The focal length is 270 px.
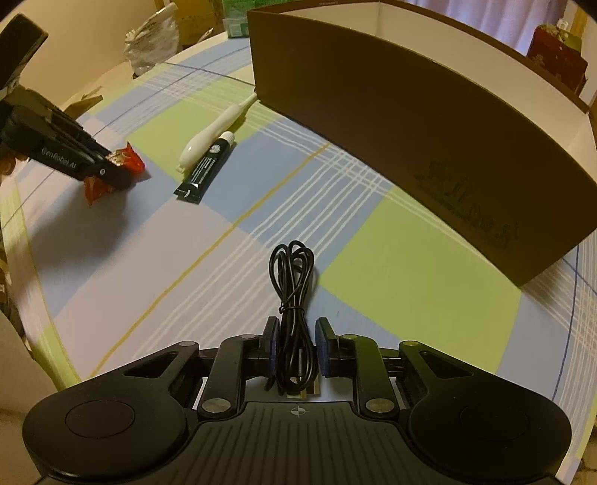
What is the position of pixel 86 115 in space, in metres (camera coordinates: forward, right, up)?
(0.322, -0.356, 0.241)

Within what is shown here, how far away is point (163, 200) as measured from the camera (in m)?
0.221

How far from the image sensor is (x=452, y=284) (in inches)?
7.16

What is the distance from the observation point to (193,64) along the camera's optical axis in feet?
1.199

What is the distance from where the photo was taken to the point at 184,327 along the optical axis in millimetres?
170

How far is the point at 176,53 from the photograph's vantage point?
33.96 inches

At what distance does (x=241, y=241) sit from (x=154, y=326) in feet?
0.288

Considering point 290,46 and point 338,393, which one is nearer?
point 338,393

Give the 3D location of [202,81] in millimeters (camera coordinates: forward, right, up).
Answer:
(330, -139, 258)

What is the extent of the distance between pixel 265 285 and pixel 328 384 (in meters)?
0.076

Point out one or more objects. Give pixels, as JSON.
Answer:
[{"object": "coiled black cable", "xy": [295, 276]}]

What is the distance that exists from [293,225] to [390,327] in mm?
100

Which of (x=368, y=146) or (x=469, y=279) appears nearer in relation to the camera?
(x=469, y=279)

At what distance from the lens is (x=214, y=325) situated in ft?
0.560

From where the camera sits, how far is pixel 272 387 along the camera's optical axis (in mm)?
136

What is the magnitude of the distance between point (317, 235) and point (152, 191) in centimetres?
15.7

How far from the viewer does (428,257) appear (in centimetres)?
19.3

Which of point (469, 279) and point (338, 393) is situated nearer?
point (338, 393)
